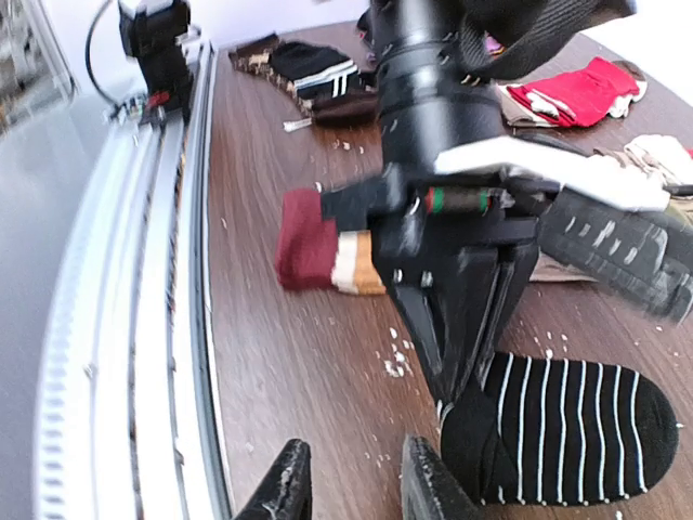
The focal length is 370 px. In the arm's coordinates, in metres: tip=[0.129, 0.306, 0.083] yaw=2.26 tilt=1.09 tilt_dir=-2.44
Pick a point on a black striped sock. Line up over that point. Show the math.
Black striped sock: pixel (554, 432)
Spot straight below the gripper: (363, 478)
Error right in the picture ~ 0.096 m
Error up in the picture ~ 0.009 m
Picture right, in the arm's axes = (cos(yaw), sin(yaw)) = (cos(2.26), sin(2.26)) = (-0.636, 0.772)
Picture up, in the arm's axes = (-sin(yaw), cos(yaw)) = (-0.772, -0.636)
Move = error right * picture right + error up * picture up = 0.096 * (-0.636, 0.772) + 0.009 * (-0.772, -0.636) = (-0.068, 0.068) m
Goal = tip + move = (0.129, 0.306) + (-0.068, 0.068) = (0.061, 0.374) m
Distance to move = sqrt((-0.068)**2 + 0.068**2) = 0.096 m
Already lined up (within 0.02 m)? 0.096 >= 0.02, so no
